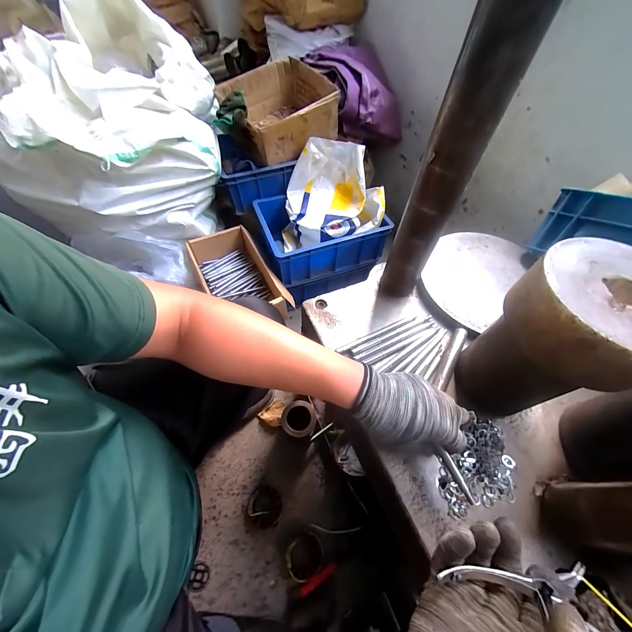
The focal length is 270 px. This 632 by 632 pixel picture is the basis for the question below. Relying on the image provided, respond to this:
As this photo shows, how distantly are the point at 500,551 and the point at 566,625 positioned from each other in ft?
0.21

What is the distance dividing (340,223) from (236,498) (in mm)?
840

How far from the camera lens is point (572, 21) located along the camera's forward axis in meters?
0.56

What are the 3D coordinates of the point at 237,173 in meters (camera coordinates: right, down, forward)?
(-0.245, -0.442, 0.851)

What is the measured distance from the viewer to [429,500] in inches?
13.56

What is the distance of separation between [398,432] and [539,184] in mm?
857

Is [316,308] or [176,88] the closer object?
[316,308]

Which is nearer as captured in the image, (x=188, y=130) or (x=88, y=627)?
(x=88, y=627)

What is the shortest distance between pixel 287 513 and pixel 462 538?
58.7cm

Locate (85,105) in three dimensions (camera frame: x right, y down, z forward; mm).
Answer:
(-538, -491, 638)

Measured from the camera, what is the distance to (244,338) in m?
0.34

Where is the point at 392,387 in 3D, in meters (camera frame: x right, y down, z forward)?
(0.093, 0.087, 0.331)

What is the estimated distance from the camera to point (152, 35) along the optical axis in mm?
774

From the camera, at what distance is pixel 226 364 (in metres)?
0.35

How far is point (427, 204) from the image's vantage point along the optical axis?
367 millimetres

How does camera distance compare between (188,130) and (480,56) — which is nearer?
(480,56)

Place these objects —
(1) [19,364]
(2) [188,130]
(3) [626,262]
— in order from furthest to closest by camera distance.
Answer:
(2) [188,130] → (3) [626,262] → (1) [19,364]

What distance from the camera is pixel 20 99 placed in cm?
55.9

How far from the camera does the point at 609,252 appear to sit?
0.930ft

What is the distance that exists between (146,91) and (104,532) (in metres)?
0.91

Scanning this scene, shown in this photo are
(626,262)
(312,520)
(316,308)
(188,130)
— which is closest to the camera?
(626,262)

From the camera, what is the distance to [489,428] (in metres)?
0.39

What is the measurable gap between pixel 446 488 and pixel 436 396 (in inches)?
5.00
